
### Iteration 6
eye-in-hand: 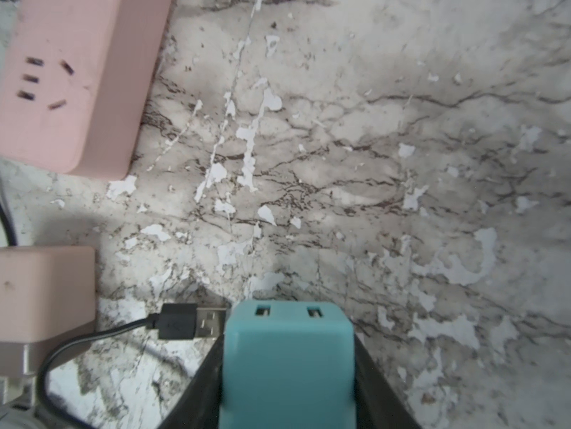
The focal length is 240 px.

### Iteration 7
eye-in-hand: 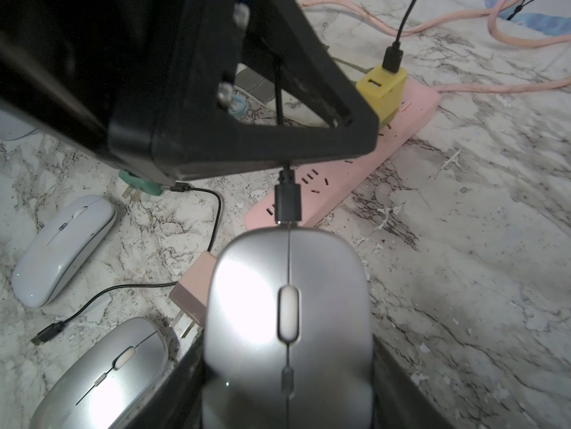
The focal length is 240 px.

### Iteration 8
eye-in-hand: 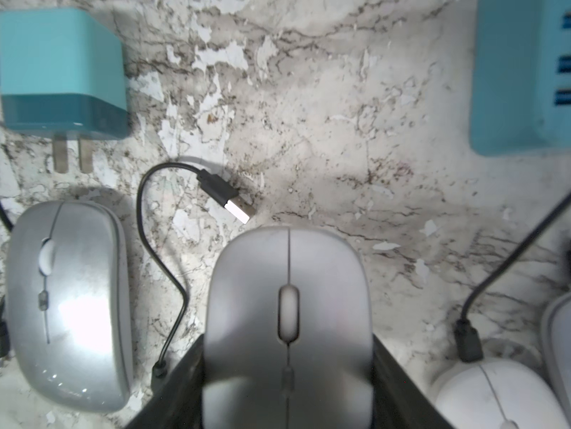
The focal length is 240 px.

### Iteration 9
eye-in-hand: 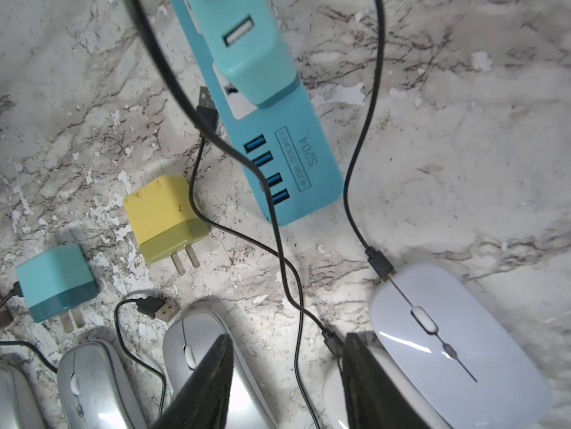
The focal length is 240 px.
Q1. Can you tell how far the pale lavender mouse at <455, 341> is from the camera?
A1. 14.1 cm

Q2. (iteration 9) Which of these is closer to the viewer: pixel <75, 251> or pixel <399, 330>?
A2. pixel <399, 330>

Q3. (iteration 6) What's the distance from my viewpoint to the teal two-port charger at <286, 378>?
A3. 6.9 cm

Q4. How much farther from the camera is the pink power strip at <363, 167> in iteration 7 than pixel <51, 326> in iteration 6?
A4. 12.5 cm

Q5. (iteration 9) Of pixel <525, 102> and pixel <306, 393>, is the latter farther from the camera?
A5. yes

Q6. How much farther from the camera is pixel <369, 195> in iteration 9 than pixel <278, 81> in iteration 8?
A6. 4.1 cm

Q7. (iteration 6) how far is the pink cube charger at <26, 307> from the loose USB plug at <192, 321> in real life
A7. 6.0 cm

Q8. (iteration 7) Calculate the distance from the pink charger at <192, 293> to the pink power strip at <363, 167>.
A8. 17.5 cm

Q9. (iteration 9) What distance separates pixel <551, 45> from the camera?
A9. 13.2 cm

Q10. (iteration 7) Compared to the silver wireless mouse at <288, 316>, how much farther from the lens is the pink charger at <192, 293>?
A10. 11.2 cm

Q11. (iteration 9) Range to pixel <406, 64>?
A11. 14.5 cm

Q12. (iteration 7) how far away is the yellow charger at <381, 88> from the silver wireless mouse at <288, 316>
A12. 18.5 cm

